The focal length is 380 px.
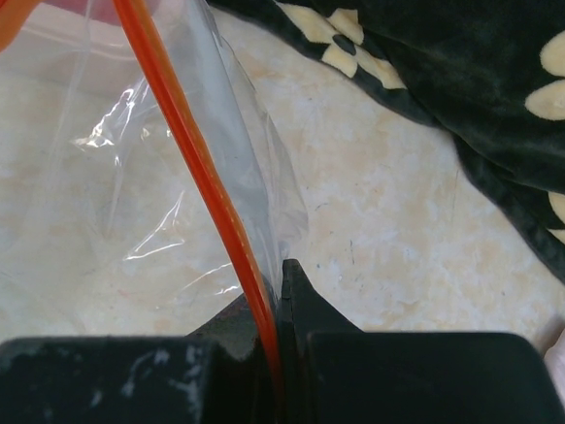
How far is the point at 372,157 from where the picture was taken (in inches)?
15.64

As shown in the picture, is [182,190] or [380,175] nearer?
[182,190]

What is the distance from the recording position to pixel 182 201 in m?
0.33

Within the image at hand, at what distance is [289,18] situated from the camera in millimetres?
371

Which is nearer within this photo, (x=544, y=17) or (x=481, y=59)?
(x=544, y=17)

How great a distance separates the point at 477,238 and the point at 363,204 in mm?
152

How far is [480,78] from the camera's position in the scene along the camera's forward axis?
0.33 metres

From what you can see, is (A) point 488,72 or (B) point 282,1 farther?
(B) point 282,1

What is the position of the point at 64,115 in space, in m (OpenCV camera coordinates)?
(-0.177, -0.078, 0.311)

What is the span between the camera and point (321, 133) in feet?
1.25

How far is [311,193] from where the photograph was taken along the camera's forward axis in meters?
0.37

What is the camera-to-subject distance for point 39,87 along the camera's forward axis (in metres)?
0.31

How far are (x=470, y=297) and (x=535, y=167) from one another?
15.5cm

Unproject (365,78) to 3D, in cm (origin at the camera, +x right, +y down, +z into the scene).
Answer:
(8.6, -13.8, 38.8)

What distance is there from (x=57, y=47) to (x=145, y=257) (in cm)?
18.4

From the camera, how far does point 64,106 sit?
0.31m

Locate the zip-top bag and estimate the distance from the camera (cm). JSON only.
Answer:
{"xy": [127, 199], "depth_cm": 31.9}

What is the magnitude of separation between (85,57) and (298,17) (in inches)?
7.84
